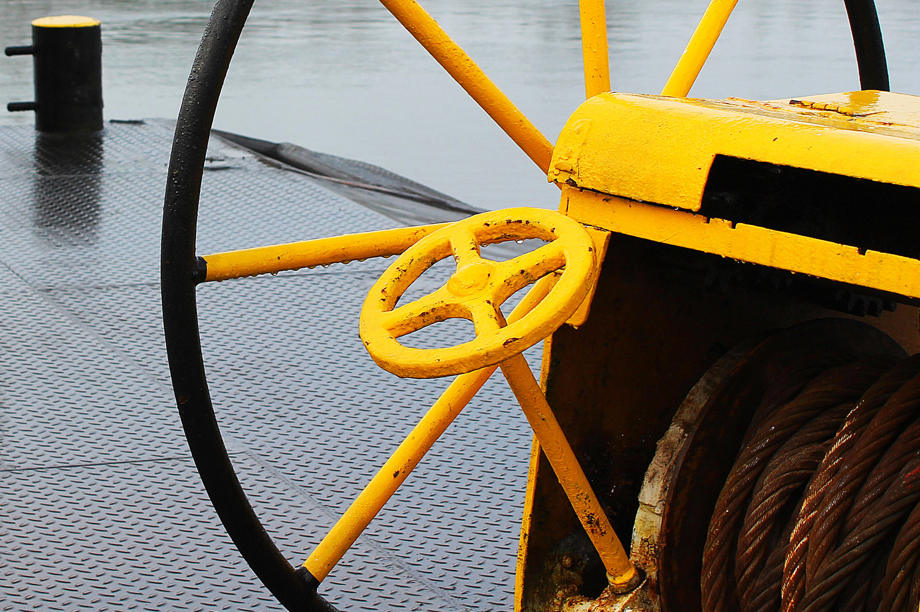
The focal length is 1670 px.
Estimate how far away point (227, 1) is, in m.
1.692
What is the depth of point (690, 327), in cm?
204.2
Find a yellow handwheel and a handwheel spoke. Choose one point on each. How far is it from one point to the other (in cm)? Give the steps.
Yellow handwheel: pixel (478, 291), depth: about 164.0 cm
Handwheel spoke: pixel (422, 313), depth: about 163.9 cm
Difference in the image plane: about 5.9 cm
Depth difference = 164.0 - 163.9 = 0.1 cm
Total distance = sqrt(difference in the image plane^2 + depth difference^2) = sqrt(5.9^2 + 0.1^2) = 5.9 cm
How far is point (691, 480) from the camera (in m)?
1.971
